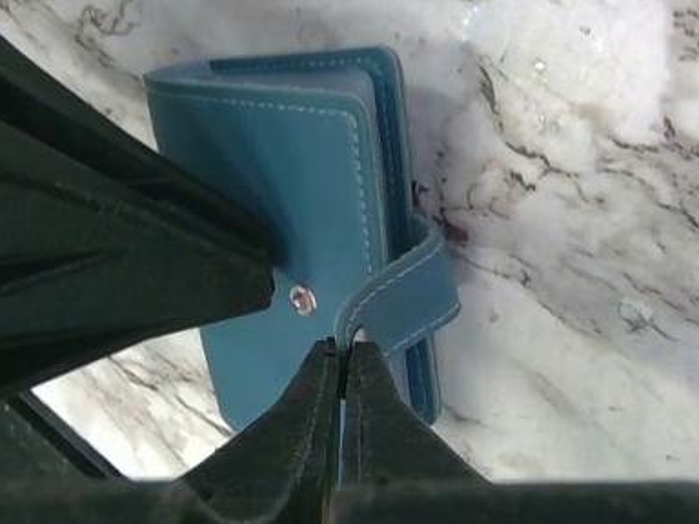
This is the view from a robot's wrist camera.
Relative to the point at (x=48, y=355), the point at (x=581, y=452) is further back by 27 millimeters.
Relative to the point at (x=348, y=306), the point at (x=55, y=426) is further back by 215 millimeters.
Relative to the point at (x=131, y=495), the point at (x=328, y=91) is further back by 111 millimeters.
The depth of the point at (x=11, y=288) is 137 millimeters.
